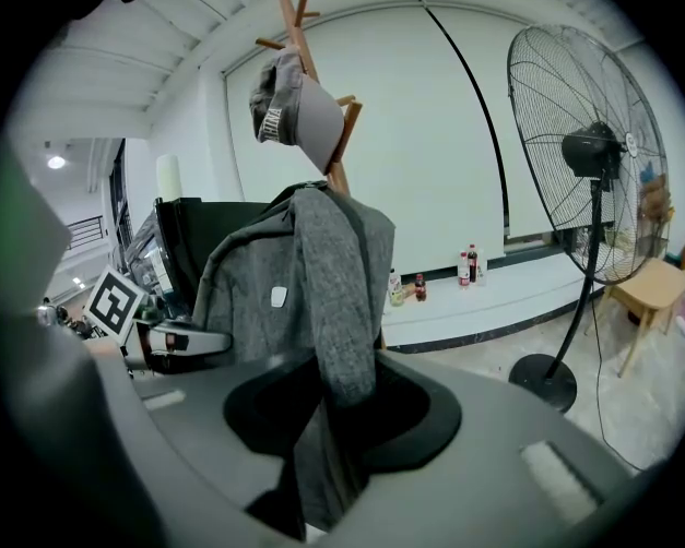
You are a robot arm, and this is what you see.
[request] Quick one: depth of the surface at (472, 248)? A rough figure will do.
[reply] 83 centimeters.
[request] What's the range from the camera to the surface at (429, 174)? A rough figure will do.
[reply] 76 centimeters.
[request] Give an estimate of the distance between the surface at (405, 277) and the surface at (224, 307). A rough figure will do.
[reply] 99 centimeters.
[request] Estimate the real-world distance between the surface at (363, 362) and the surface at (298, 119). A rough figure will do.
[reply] 30 centimeters.
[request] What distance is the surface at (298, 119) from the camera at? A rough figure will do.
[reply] 18 centimeters.
